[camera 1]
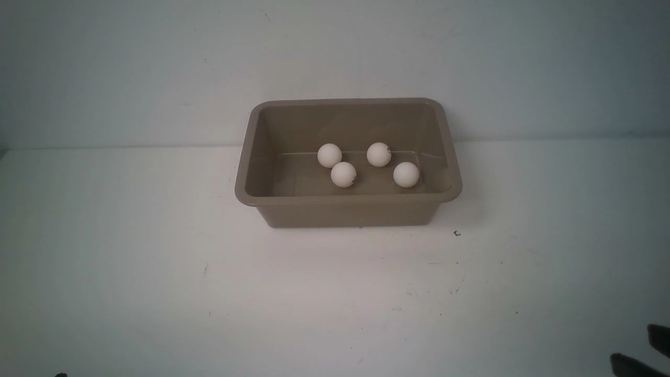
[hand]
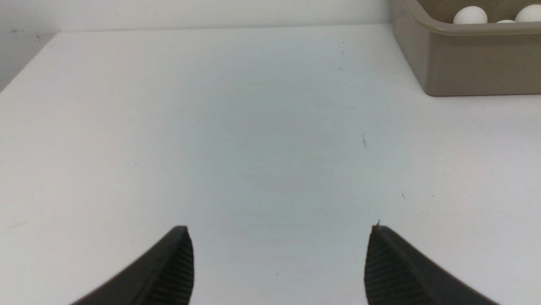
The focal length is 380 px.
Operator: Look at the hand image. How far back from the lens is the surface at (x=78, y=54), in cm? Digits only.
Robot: 50.7
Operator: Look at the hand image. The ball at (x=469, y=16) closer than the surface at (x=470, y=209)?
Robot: no
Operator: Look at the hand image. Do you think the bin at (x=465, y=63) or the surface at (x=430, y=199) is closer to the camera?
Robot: surface at (x=430, y=199)
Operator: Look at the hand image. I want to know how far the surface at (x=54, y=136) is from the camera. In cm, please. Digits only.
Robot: 37.9
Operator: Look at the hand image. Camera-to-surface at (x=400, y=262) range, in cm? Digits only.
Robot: 9.3
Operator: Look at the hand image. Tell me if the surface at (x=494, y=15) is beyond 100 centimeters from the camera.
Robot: no
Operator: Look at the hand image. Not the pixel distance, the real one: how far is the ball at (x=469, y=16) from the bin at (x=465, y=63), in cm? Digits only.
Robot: 15.5
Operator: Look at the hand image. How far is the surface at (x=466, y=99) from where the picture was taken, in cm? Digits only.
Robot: 41.5
